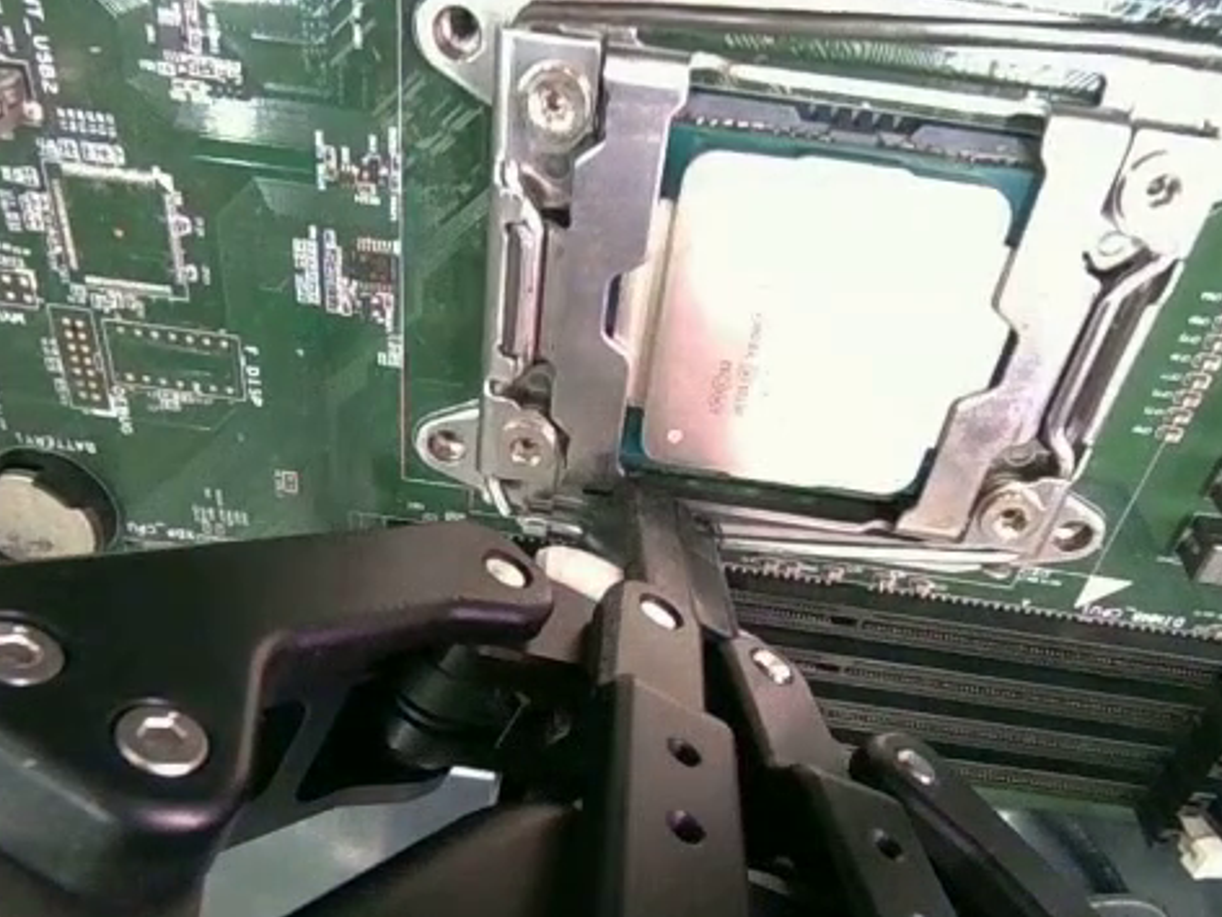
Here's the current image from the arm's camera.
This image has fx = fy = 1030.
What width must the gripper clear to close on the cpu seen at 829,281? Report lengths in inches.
About 1.8 in.
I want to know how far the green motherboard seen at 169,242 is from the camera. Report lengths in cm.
About 13.9 cm.
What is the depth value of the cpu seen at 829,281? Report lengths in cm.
About 12.5 cm.
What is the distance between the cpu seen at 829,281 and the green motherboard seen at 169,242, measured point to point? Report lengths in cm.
About 8.8 cm.
